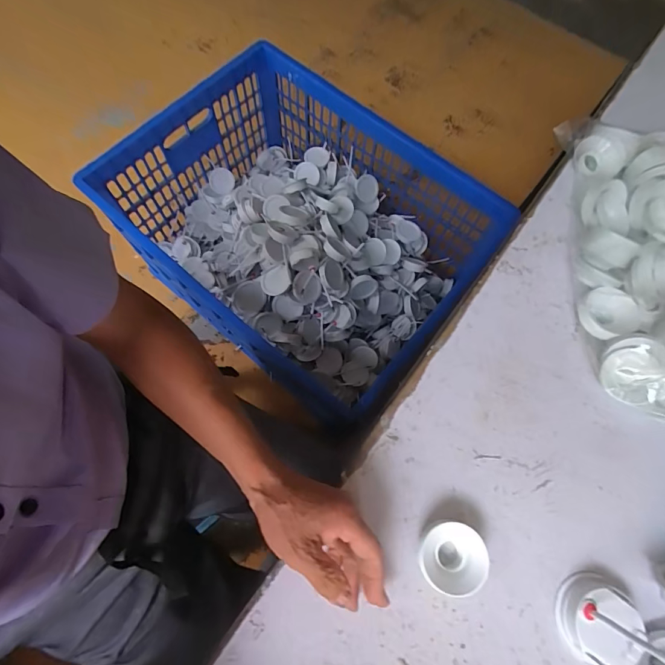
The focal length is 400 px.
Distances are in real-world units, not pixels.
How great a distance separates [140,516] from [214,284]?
28.38 inches

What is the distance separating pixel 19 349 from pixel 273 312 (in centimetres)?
73.0

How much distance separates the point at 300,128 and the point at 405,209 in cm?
42.9

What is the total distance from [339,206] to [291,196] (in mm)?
165

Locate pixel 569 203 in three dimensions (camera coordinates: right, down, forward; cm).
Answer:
(30.2, -16.5, 50.6)

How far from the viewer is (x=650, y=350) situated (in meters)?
0.387

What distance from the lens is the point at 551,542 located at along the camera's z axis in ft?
1.249

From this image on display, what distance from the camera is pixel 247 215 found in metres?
1.021

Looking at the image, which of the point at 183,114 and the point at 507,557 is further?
the point at 183,114

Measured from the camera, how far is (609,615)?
33.7cm

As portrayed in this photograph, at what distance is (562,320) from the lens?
45.6 centimetres

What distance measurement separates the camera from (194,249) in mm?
1169

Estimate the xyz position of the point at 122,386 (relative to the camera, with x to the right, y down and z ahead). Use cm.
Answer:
(-24.4, 6.3, 45.9)

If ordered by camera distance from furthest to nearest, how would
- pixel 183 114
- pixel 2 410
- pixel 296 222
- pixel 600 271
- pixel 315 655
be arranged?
1. pixel 183 114
2. pixel 296 222
3. pixel 600 271
4. pixel 315 655
5. pixel 2 410

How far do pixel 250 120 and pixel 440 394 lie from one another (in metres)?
1.141

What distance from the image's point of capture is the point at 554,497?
0.395 meters

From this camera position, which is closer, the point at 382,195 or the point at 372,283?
the point at 372,283

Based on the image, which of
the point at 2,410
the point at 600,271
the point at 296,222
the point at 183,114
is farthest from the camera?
the point at 183,114

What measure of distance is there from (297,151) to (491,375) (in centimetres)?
119.8

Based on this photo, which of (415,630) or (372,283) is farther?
(372,283)

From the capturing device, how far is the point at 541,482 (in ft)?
1.305

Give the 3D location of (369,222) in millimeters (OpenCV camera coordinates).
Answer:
(107, -323, 1163)

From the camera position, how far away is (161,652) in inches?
19.96
